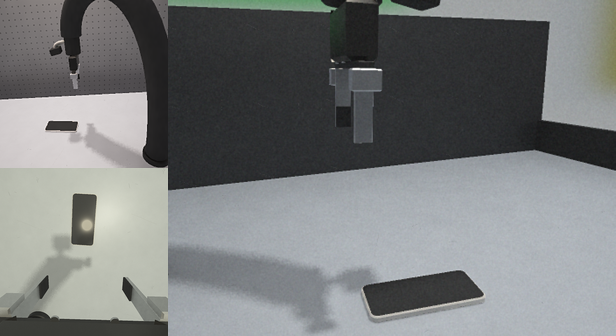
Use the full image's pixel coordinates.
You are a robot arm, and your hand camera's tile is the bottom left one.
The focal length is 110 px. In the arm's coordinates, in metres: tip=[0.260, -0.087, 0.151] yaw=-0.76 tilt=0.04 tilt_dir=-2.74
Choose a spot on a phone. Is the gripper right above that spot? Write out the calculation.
Phone: at (83, 219)
Spot straight below the gripper: (87, 248)
Gap right in the picture ≈ -0.013 m
Gap up in the picture ≈ 0.086 m
Picture right, in the arm's axes = (cos(yaw), sin(yaw)) = (cos(-0.76), sin(-0.76)) = (0.725, -0.689)
Picture up, in the arm's axes = (-sin(yaw), cos(yaw)) = (0.689, 0.725)
Move = gap right · picture right + gap up · picture up = -0.013 · (0.725, -0.689) + 0.086 · (0.689, 0.725) = (0.050, 0.071) m
Target = tip + move = (0.260, -0.087) + (0.050, 0.071) = (0.310, -0.016) m
Distance to move = √(0.050² + 0.071²) = 0.087 m
Lined up (within 0.02 m)? 0.087 ≥ 0.02, so no
